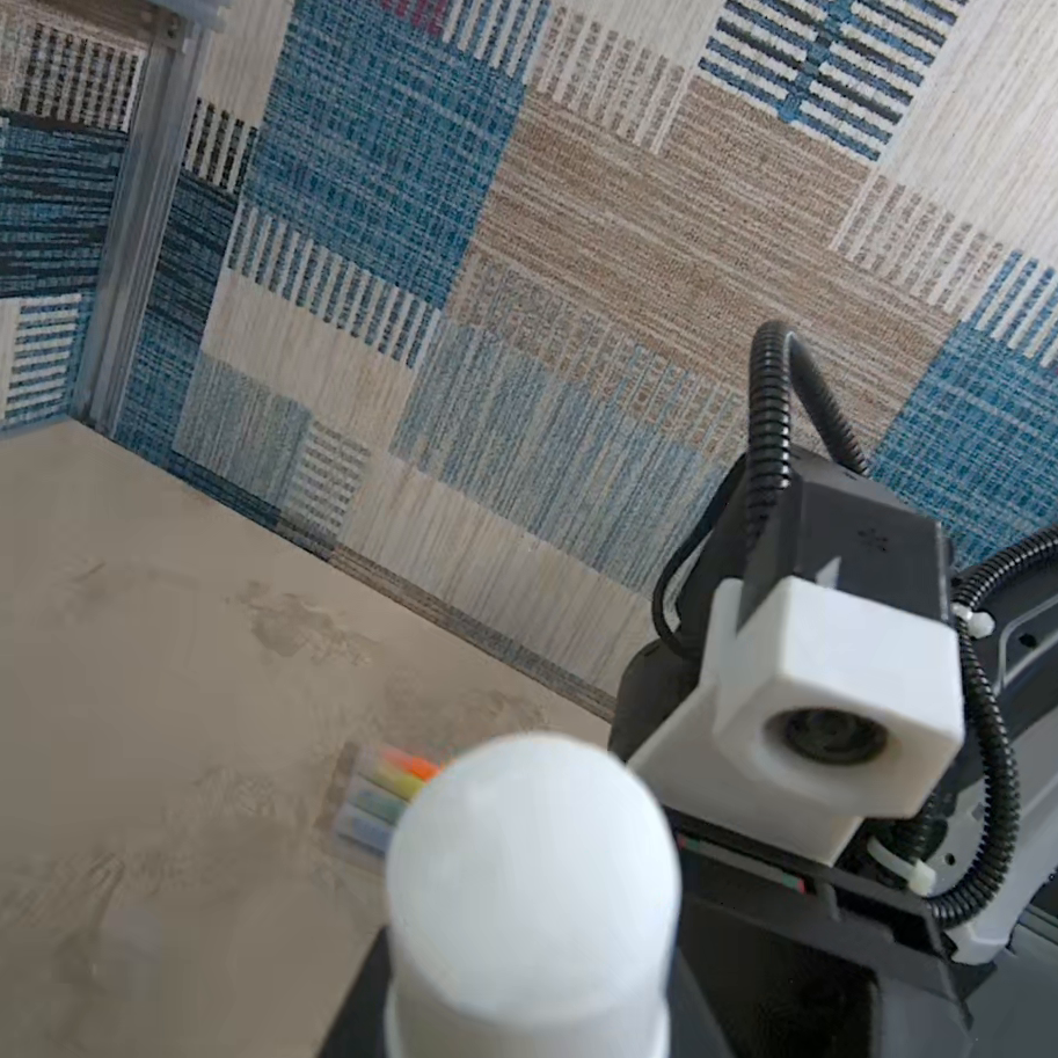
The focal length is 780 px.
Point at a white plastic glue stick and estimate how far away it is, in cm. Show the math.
Location: (535, 858)
Endpoints: (391, 987), (664, 989)
Size in the image = √((664 − 391)² + (989 − 987)²) = 273 px
Physical size ≈ 2.1 cm
Distance = focal length × physical size / size in the image = 780 × 2.1 / 273 = 6.0 cm
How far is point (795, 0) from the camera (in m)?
0.594
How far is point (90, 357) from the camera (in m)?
0.782
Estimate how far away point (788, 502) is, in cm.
14.4
